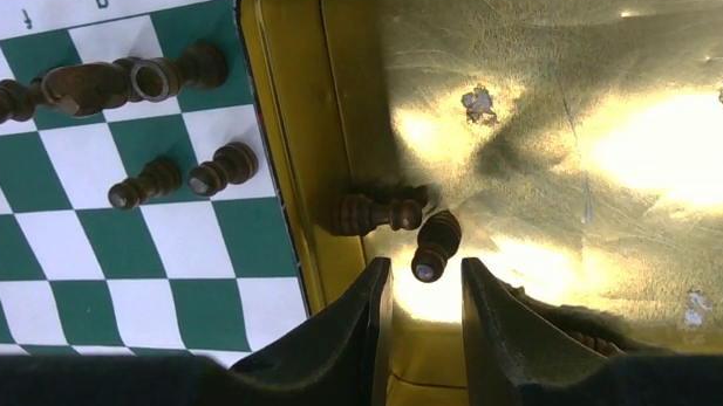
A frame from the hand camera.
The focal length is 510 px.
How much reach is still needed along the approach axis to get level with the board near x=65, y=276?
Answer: Approximately 2.0 in.
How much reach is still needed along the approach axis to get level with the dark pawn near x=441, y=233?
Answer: Approximately 0.9 in.
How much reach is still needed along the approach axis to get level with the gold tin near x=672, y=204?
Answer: Approximately 1.1 in.
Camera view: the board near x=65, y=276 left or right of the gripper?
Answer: left
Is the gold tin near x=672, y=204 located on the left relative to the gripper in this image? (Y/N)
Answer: N
